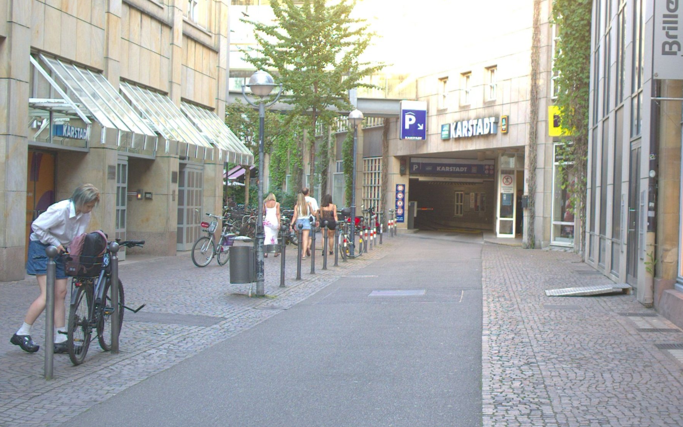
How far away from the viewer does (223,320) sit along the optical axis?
16.6m

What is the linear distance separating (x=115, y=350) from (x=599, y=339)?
524 cm

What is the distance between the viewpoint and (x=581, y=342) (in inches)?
544

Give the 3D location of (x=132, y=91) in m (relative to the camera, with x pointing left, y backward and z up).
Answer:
(4.39, -27.63, 2.55)

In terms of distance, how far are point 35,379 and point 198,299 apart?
893 centimetres

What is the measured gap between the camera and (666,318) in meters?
16.9

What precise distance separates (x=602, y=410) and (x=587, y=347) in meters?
4.20

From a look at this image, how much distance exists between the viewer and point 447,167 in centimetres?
5545

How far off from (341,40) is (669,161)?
21.9m

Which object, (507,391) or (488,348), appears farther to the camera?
(488,348)

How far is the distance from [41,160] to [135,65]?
6.09 m

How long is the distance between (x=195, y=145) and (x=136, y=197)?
1899 millimetres

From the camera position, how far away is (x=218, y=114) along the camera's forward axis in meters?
34.8

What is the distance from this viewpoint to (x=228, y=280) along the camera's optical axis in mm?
23622

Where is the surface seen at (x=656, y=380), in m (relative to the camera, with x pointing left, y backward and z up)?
(-2.63, -10.97, -1.38)

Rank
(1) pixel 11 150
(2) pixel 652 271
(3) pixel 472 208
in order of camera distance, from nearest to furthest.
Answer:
(2) pixel 652 271 → (1) pixel 11 150 → (3) pixel 472 208

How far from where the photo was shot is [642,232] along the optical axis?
20201mm

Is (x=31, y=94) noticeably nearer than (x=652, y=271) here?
No

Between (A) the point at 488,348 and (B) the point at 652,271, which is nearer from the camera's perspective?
(A) the point at 488,348

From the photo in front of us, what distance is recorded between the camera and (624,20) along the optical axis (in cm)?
2580

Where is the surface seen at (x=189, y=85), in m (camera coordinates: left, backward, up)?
(3.69, -31.73, 3.07)

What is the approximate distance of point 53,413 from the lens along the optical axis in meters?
9.30

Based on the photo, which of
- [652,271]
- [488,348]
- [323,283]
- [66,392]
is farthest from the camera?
[323,283]
